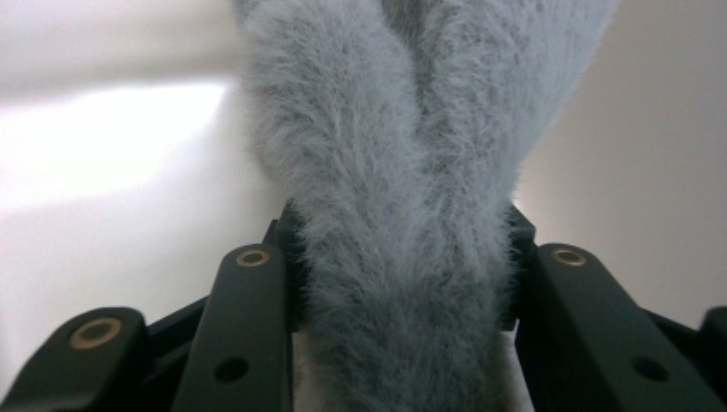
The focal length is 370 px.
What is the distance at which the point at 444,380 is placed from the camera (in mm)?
73

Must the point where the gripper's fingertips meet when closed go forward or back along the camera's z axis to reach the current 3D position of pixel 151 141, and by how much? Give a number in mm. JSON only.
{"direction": "forward", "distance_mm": 22}

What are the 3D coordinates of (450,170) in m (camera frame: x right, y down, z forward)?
(0.018, -0.007, 0.076)

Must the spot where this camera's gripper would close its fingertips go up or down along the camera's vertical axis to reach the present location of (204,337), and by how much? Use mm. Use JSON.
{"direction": "down", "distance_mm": 17}

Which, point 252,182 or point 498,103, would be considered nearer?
point 498,103

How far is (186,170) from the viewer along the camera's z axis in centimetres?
13.6

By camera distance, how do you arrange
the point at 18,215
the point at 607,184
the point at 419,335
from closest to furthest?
the point at 419,335 < the point at 18,215 < the point at 607,184

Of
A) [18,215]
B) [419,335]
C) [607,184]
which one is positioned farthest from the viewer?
[607,184]

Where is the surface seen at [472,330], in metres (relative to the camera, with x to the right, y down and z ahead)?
(0.021, 0.024, 0.073)

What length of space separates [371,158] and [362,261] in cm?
2.1

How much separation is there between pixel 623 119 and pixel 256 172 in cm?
22.7

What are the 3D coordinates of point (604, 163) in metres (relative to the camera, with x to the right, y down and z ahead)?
(0.144, -0.025, 0.221)

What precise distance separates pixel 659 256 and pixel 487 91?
0.737 feet

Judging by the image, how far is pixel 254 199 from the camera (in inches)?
5.43

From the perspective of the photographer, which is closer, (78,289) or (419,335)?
(419,335)

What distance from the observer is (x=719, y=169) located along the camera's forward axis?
262mm

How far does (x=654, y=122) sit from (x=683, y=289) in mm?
108

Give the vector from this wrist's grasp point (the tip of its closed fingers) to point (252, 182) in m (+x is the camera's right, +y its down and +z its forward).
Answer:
(-0.052, -0.011, 0.030)

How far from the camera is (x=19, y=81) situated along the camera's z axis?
0.123 m

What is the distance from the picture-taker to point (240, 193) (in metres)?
0.141

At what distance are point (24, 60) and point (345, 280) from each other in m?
0.137

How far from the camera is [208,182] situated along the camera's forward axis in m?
0.139

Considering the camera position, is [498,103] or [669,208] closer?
[498,103]

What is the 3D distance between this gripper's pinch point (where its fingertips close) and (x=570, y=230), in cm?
13.9

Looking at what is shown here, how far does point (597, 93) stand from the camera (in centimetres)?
22.7

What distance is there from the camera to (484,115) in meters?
0.077

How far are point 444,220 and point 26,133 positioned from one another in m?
0.137
